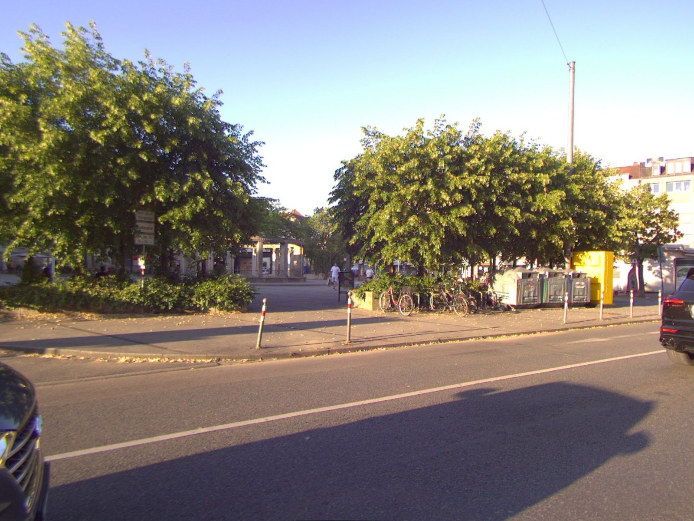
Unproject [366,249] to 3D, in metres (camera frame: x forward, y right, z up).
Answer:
(16.32, 0.74, 0.38)

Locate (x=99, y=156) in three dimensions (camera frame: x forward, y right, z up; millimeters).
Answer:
(11973, -7018, 2819)

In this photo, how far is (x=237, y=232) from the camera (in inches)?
528

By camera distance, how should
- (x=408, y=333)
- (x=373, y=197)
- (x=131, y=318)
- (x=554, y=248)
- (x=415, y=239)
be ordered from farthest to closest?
(x=554, y=248)
(x=373, y=197)
(x=415, y=239)
(x=131, y=318)
(x=408, y=333)

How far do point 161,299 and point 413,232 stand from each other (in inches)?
340

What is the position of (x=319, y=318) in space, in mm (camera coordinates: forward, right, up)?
(12360, -796, -1631)

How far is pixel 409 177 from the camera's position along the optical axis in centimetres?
1608

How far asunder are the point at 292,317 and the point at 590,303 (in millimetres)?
14139

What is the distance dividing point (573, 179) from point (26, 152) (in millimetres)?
21158

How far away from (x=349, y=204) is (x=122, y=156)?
7.95 m

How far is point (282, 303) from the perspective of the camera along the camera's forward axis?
15950mm

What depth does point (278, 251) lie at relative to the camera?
34.8 meters

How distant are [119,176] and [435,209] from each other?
34.9 ft

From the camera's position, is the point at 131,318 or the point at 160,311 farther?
the point at 160,311

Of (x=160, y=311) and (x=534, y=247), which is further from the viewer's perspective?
(x=534, y=247)

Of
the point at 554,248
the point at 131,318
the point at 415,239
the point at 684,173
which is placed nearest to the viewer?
the point at 131,318

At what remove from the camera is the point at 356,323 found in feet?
38.0

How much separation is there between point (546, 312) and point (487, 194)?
469cm

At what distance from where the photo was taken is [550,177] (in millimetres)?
19042

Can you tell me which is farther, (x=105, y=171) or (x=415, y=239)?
(x=415, y=239)

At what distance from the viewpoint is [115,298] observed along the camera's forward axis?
12.7m

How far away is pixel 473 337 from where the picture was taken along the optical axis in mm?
10279

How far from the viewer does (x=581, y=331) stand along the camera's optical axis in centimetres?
1133
